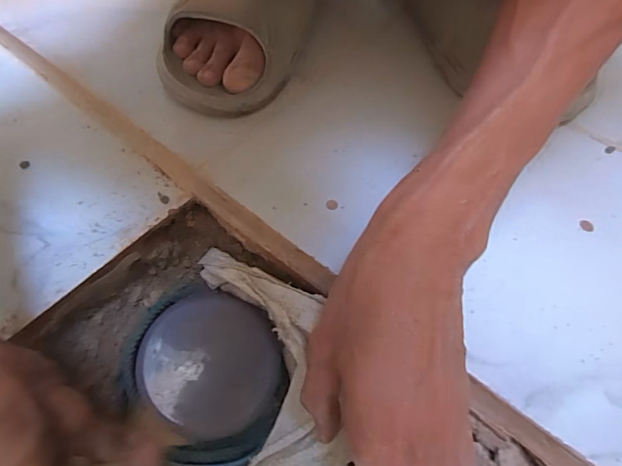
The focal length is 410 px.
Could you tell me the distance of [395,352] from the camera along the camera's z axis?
191mm

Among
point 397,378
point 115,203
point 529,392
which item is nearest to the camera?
point 397,378

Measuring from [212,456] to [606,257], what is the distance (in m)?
0.32

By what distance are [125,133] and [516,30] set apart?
12.44 inches

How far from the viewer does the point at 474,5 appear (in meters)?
0.37

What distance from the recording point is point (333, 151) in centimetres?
35.3

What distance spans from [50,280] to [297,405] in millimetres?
211

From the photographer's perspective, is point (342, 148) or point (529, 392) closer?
point (529, 392)

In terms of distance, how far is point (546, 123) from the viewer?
0.23 m

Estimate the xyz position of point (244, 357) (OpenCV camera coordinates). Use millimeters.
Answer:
(-57, 106, 342)

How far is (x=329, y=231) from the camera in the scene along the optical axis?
1.004 feet

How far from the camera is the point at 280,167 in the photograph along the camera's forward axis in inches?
13.48

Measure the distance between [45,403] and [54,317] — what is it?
0.12 meters

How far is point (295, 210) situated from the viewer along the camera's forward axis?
0.32 metres

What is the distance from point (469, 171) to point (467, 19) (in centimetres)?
23.3

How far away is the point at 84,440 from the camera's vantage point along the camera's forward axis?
0.734 ft

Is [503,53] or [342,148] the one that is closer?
[503,53]

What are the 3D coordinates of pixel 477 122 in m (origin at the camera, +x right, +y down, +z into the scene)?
(0.081, -0.054, 0.213)

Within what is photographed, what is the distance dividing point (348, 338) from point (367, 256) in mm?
42

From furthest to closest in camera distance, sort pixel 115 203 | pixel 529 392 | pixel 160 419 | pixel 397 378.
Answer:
pixel 115 203, pixel 160 419, pixel 529 392, pixel 397 378

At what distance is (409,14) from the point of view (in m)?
0.46

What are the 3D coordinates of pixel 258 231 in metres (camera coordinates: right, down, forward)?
(-0.042, -0.001, 0.319)

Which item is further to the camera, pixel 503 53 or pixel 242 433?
pixel 242 433
